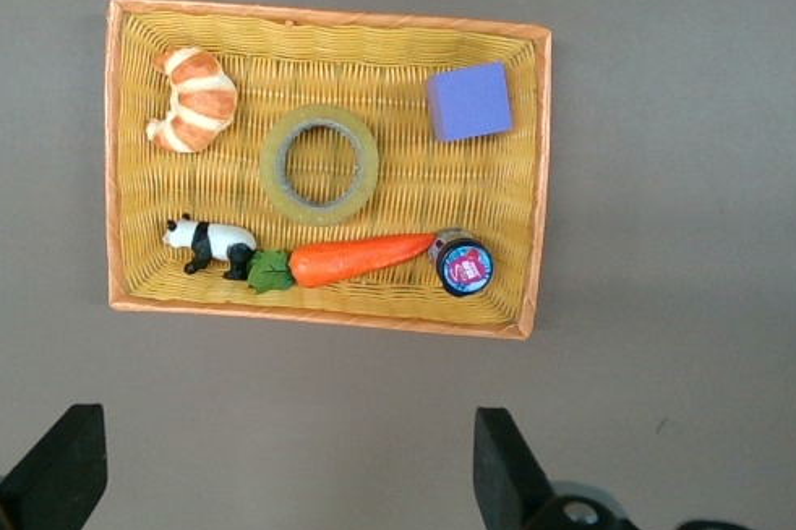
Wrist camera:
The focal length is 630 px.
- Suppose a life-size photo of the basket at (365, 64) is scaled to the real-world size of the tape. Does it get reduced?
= yes
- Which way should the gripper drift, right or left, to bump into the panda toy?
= left
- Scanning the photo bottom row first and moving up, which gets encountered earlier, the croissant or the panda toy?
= the panda toy
